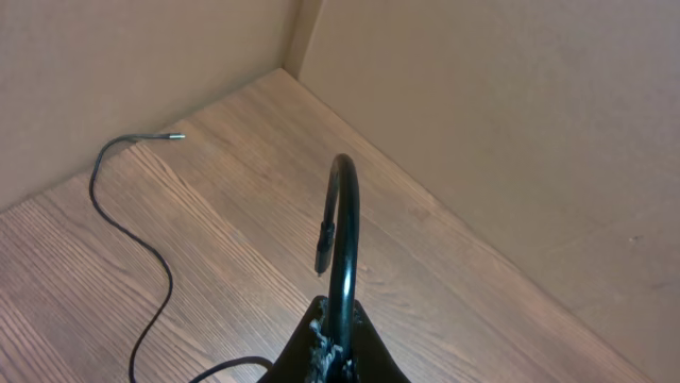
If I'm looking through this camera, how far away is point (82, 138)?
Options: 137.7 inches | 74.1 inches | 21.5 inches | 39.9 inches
21.5 inches
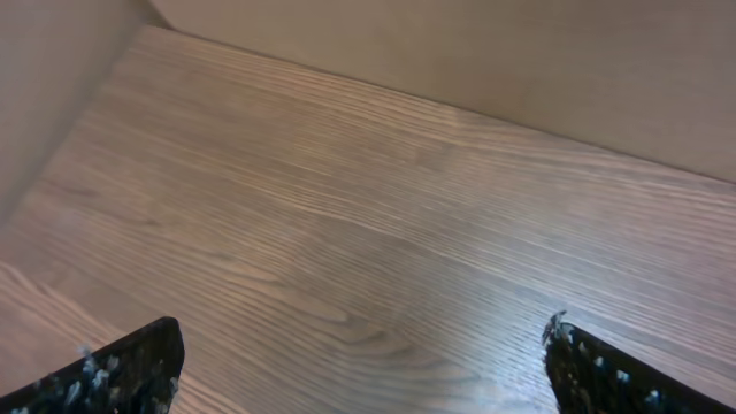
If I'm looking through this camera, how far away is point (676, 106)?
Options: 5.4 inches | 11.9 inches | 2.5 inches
11.9 inches
